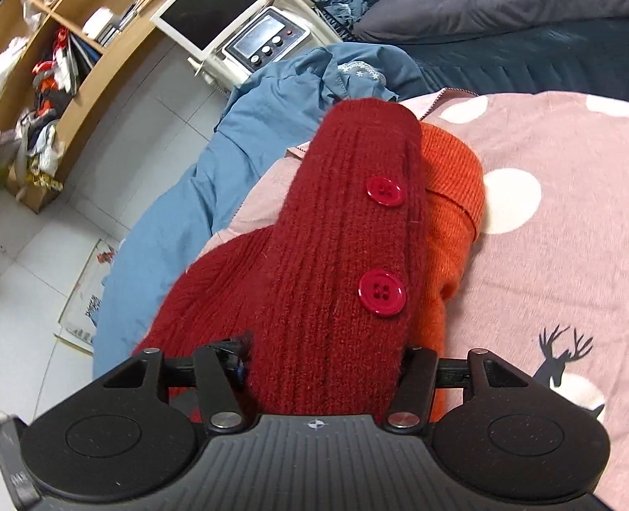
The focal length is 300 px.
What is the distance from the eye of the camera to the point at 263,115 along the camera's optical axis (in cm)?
44.0

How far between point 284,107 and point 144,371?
438 millimetres

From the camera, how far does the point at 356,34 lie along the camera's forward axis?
2.877 feet

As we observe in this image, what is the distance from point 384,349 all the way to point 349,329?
12 mm

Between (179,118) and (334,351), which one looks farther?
(179,118)

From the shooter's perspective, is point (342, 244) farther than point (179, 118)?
No

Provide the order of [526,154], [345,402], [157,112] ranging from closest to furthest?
[345,402], [526,154], [157,112]

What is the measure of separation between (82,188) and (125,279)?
935 millimetres

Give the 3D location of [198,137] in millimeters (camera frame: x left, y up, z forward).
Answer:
(463, 472, 1072)

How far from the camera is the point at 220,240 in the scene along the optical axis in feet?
1.203

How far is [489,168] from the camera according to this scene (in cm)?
21.5

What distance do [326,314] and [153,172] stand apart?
122.8 centimetres

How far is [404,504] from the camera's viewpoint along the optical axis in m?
0.033

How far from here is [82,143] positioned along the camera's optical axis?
33.19 inches

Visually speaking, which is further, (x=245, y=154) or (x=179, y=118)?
(x=179, y=118)

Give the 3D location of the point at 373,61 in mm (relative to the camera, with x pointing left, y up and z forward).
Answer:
(-88, 298, 384)

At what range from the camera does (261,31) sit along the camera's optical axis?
0.640 meters

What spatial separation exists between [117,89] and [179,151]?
0.379 meters

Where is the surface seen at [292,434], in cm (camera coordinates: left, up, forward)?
(0.4, -3.5, 5.2)

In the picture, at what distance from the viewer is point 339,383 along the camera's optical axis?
0.083 m

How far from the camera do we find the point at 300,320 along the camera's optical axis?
91 mm

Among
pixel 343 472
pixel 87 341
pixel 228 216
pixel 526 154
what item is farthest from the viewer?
pixel 87 341

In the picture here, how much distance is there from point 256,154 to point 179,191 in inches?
5.87
